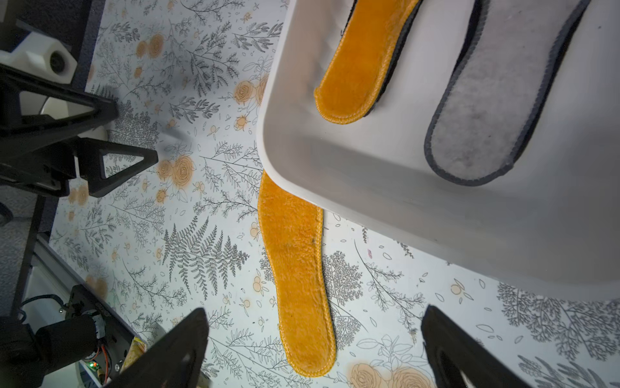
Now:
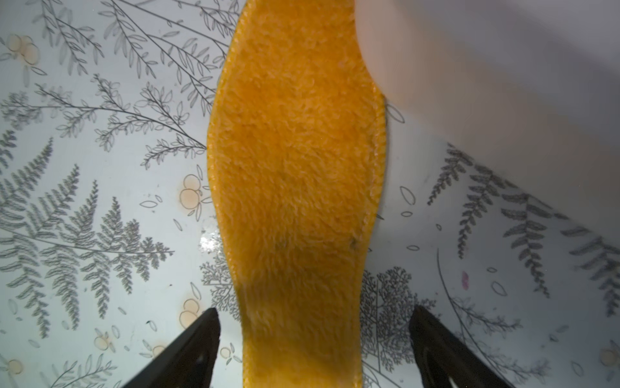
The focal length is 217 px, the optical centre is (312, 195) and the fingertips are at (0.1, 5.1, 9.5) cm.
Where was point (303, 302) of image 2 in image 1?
[296, 269]
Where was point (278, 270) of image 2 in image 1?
[285, 256]
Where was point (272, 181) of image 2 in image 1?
[280, 219]
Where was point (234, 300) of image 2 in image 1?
[273, 274]
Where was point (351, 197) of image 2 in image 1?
[309, 221]
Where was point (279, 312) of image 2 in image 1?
[288, 275]
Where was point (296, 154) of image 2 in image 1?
[288, 207]
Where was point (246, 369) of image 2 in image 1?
[279, 304]
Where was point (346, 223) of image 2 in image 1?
[308, 232]
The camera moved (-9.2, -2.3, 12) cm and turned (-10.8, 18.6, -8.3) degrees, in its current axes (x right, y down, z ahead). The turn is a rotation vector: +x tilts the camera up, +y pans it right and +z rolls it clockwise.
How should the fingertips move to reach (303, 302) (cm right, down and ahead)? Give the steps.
Match in image 1: (296, 269)
Lens distortion: small
With the camera's turn undone = (296, 269) rotated by (10.8, -18.6, 8.3) degrees = (215, 221)
Shift in x = 215 - 303 = -88 px
Pixels from centre = 215 - 312 = -97 px
Depth = (focal length * move right - pixels from centre * move ahead) / shift = (217 * (-9.2) - (-97) * 12) / (-88) = (-1996.4 - (-1164)) / (-88) = -832.4 / (-88) = 9.5 cm
Right of the camera ≈ -0.4 cm
Down from the camera ≈ 4.4 cm
Offset = (right, down, depth) - fingertips = (-0.4, 4.4, 9.5) - (0.1, 5.1, 9.5) = (-0.5, -0.7, 0.0) cm
Would closing now pinch that exact spot? yes
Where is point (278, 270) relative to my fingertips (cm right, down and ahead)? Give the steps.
Match in image 1: (285, 256)
Lens distortion: small
With the camera's turn undone = (285, 256) rotated by (10.8, -18.6, 8.3) degrees = (204, 207)
Shift in x = 204 - 278 = -74 px
Pixels from centre = 204 - 312 = -108 px
Depth = (focal length * move right - pixels from centre * move ahead) / shift = (217 * (-9.2) - (-108) * 12) / (-74) = (-1996.4 - (-1296)) / (-74) = -700.4 / (-74) = 9.5 cm
Right of the camera ≈ -1.5 cm
Down from the camera ≈ 3.0 cm
Offset = (right, down, depth) - fingertips = (-1.5, 3.0, 9.5) - (0.1, 5.1, 9.5) = (-1.6, -2.1, 0.0) cm
Would closing now pinch that exact spot? no
